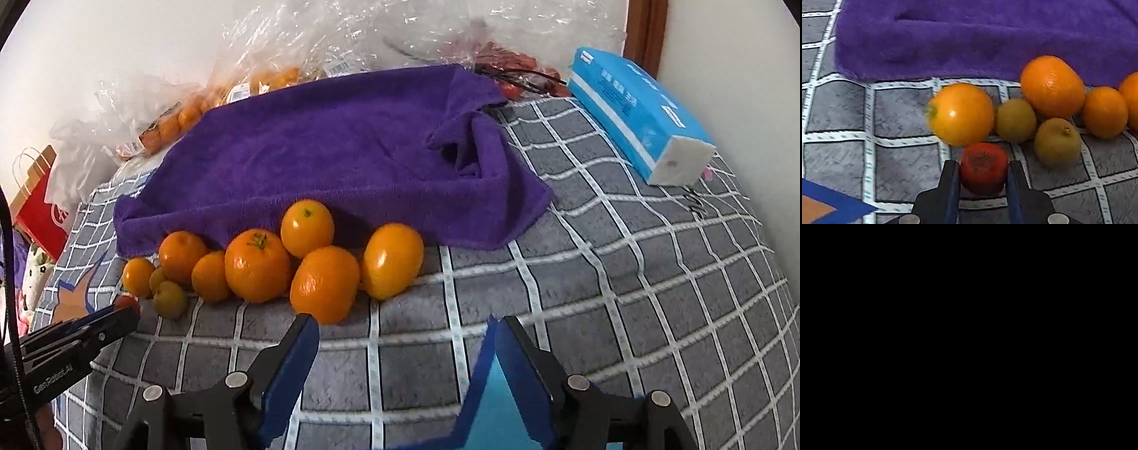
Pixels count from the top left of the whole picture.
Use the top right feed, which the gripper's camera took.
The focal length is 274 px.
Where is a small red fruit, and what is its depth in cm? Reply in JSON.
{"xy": [983, 168], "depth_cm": 11.2}
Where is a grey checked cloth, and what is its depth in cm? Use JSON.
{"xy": [817, 129], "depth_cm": 13.1}
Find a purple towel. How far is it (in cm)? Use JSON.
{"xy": [1008, 13], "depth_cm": 22.1}
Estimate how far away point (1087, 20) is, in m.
0.241
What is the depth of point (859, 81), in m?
0.157
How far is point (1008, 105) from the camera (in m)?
0.150
